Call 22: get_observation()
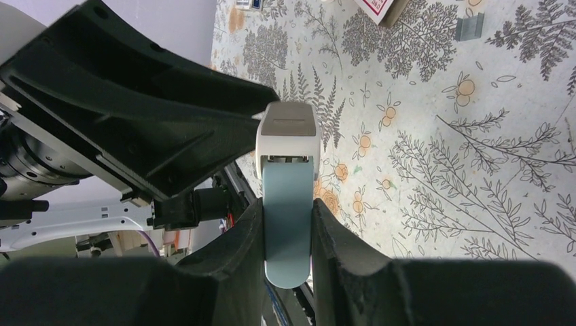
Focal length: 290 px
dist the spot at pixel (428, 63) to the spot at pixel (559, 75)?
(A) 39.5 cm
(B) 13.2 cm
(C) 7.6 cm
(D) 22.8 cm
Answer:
C
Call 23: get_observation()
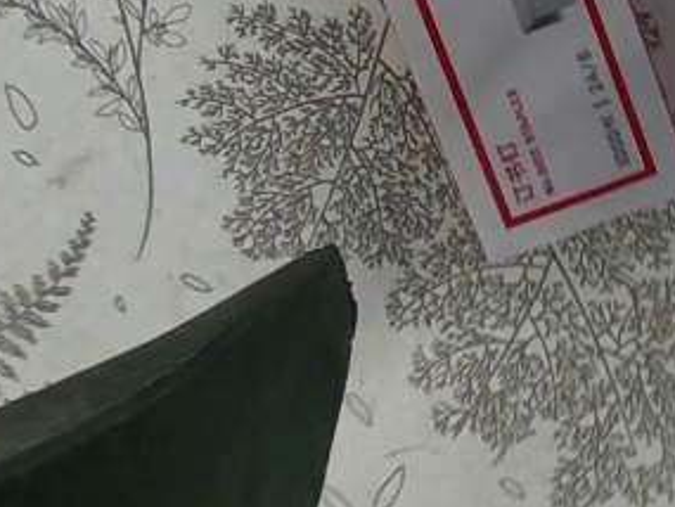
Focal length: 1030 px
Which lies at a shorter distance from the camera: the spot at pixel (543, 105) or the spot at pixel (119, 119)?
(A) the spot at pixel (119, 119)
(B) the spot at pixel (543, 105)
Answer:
B
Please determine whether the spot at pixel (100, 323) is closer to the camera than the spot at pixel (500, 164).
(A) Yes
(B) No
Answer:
B
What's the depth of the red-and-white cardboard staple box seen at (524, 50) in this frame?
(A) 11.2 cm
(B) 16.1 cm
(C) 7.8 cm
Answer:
B
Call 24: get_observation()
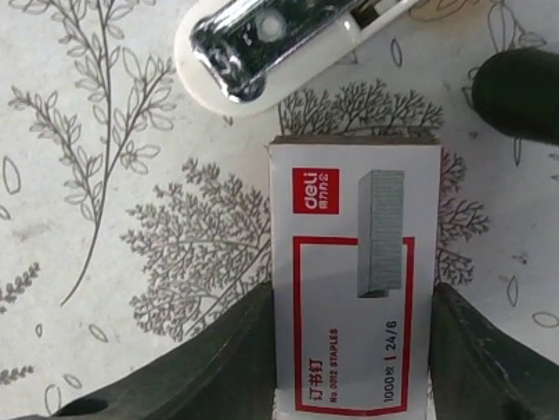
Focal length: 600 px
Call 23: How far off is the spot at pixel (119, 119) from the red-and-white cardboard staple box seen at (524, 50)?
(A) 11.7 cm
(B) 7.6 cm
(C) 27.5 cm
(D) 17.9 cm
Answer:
B
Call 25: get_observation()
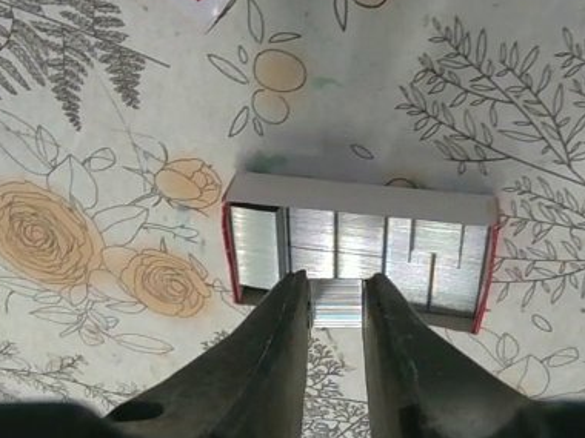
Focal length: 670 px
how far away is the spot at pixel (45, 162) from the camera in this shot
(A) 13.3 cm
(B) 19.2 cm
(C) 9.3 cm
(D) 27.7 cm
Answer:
B
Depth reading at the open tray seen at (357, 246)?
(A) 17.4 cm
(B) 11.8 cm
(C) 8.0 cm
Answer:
A
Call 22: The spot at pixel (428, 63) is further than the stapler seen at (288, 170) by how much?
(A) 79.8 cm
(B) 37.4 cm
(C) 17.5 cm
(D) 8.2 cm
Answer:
D
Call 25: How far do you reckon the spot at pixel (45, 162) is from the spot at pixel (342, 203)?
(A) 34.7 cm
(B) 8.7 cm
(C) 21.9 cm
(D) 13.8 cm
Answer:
B
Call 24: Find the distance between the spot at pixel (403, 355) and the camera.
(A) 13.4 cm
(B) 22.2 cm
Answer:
A
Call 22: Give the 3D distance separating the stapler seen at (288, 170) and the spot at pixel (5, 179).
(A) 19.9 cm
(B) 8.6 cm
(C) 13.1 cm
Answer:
A
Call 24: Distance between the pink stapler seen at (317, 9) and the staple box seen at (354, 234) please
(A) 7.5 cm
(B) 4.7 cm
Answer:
B
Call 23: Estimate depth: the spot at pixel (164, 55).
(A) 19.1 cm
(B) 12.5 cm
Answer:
A
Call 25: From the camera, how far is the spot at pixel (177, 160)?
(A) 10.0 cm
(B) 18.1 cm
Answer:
B
